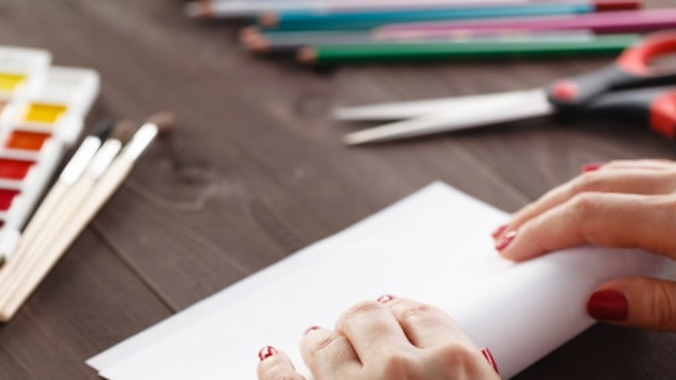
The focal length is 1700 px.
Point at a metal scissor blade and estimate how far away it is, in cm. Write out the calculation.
Location: (418, 107)
Endpoints: (333, 116), (528, 90)
Apparent size = √((528 − 333)² + (116 − 90)²) = 197 px
True size ≈ 9.1 cm
Distance = focal length × true size / apparent size = 1700 × 9.1 / 197 = 78.5 cm
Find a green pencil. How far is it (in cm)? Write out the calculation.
Location: (466, 49)
Endpoints: (298, 54), (636, 41)
Apparent size = √((636 − 298)² + (54 − 41)²) = 338 px
True size ≈ 16.4 cm
Distance = focal length × true size / apparent size = 1700 × 16.4 / 338 = 82.5 cm
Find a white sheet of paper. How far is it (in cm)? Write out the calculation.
Location: (339, 279)
Endpoints: (104, 376), (663, 259)
Apparent size = √((663 − 104)² + (376 − 259)²) = 571 px
True size ≈ 22.1 cm
Distance = focal length × true size / apparent size = 1700 × 22.1 / 571 = 65.8 cm
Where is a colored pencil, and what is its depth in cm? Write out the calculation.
Location: (366, 38)
Endpoints: (239, 41), (590, 33)
Apparent size = √((590 − 239)² + (41 − 33)²) = 351 px
True size ≈ 17.3 cm
Distance = focal length × true size / apparent size = 1700 × 17.3 / 351 = 83.8 cm
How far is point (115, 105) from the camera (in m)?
0.79
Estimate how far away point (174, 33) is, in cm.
85.4
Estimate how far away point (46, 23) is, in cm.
85.1
